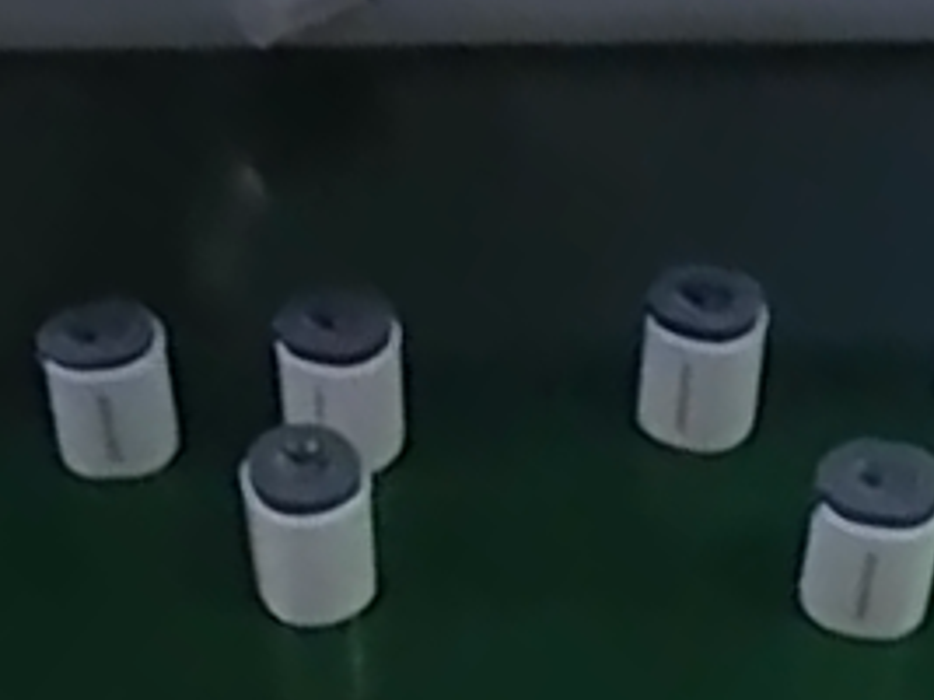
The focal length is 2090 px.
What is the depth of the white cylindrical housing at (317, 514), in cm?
50.0
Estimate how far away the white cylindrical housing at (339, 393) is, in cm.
53.4
